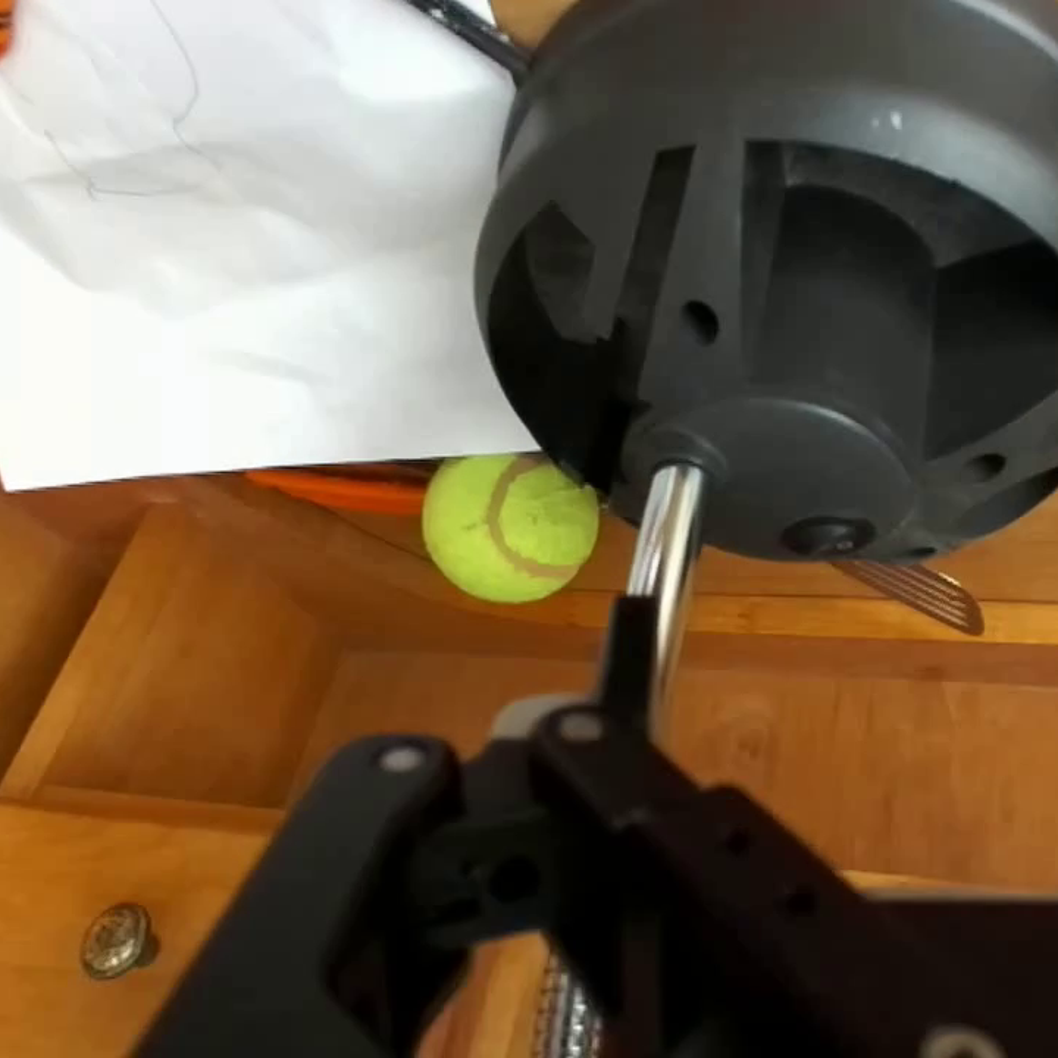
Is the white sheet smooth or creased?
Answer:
Creased
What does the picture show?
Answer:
A black gripper is in front of a large round dark grey object with a shiny metal rod, with a tennis ball, a white sheet and wooden furniture behind it.
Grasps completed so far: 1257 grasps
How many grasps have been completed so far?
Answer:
1257 grasps
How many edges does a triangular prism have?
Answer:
Nine edges
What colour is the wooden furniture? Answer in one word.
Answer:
Brown
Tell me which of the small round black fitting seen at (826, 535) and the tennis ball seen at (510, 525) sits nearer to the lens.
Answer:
The small round black fitting.
